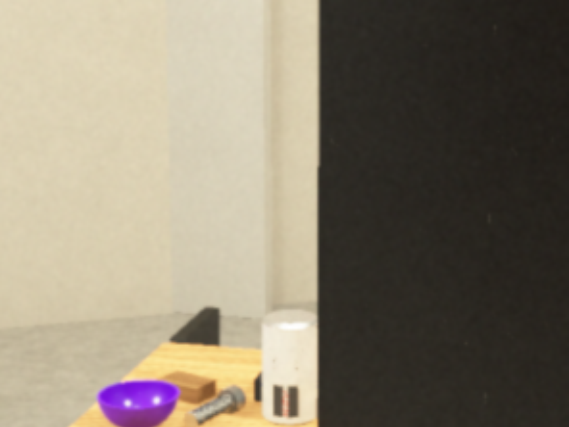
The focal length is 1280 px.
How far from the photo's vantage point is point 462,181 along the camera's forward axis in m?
0.874

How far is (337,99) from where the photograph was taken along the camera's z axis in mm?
893

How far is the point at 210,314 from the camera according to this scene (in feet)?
9.081

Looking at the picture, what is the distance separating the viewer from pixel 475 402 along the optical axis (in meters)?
0.904

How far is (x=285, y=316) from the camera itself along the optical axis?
1.489 metres
